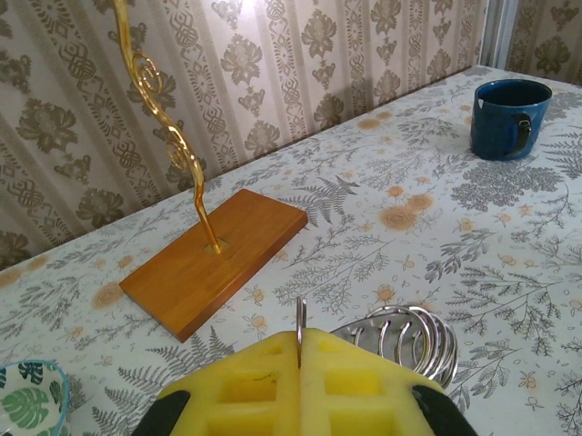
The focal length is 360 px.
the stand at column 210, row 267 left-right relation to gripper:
Left.
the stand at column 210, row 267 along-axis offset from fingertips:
273 millimetres.
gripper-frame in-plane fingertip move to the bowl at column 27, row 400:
Left: 239 millimetres; down: 209 millimetres.
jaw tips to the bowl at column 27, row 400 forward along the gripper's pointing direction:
140 millimetres.
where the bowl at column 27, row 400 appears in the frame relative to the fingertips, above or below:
Below.
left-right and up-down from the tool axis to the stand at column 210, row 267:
Left: 99 millimetres; down: 157 millimetres.
